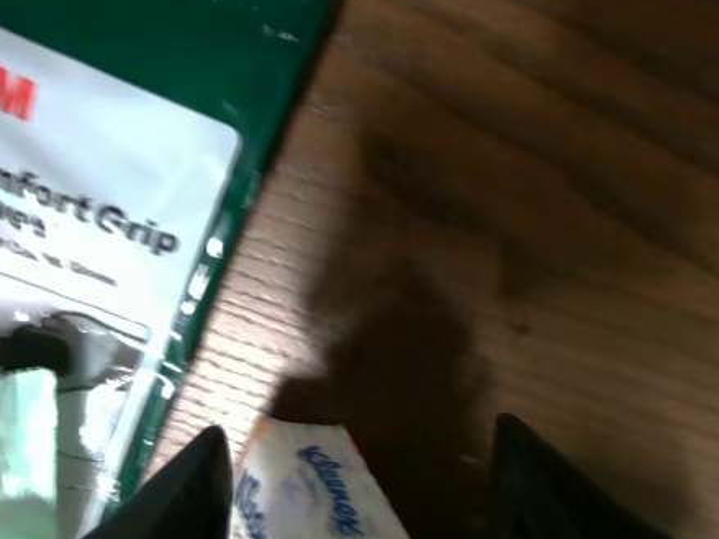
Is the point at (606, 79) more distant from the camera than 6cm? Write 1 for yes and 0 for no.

1

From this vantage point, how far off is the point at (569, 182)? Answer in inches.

I'd estimate 4.6in.

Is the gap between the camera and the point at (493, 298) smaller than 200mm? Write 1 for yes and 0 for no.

1

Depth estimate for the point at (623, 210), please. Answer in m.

The point at (623, 210) sits about 0.117m away.

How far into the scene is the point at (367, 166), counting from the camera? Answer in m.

The camera is 0.116m from the point at (367, 166).

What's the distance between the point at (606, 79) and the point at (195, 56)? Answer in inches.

Estimated: 3.3in.

